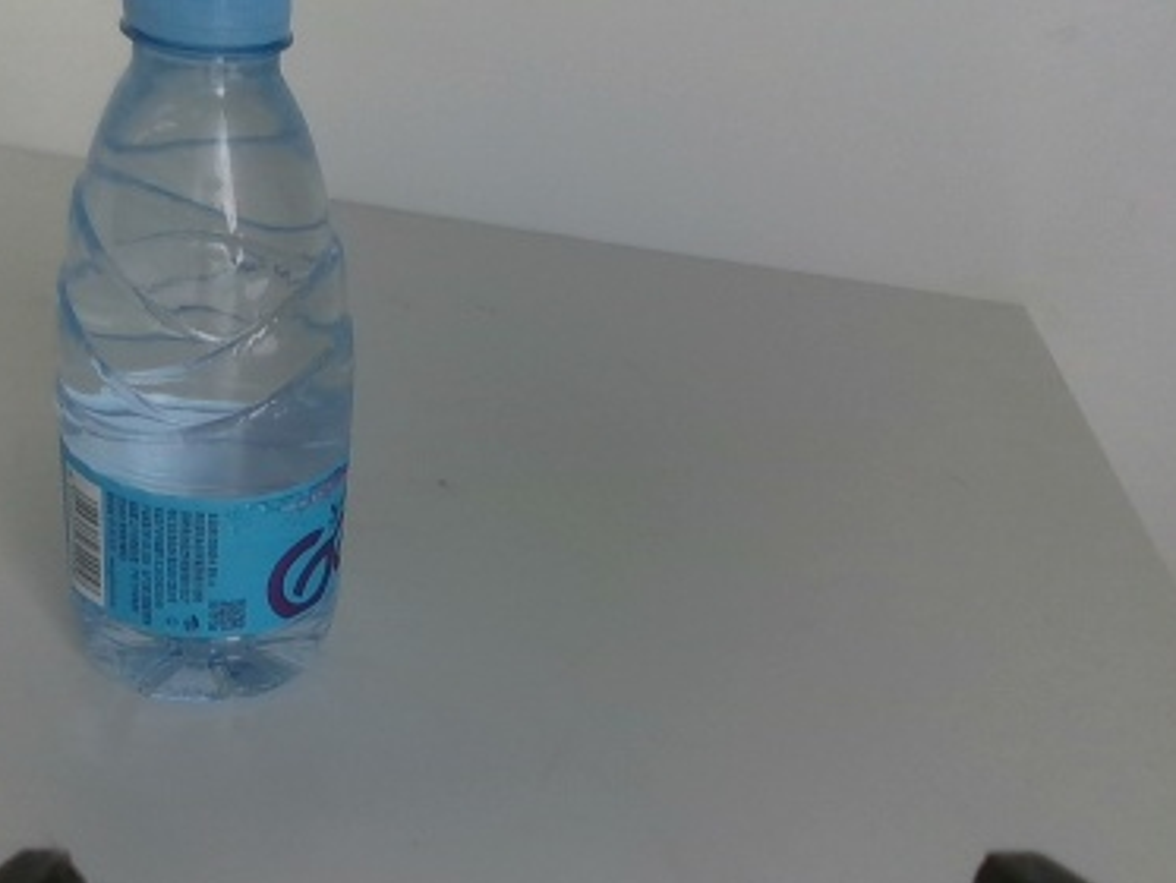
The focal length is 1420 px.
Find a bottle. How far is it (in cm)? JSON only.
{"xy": [203, 389], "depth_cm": 29.9}
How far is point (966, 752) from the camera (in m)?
0.37
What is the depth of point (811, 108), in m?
0.60
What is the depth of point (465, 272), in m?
0.60
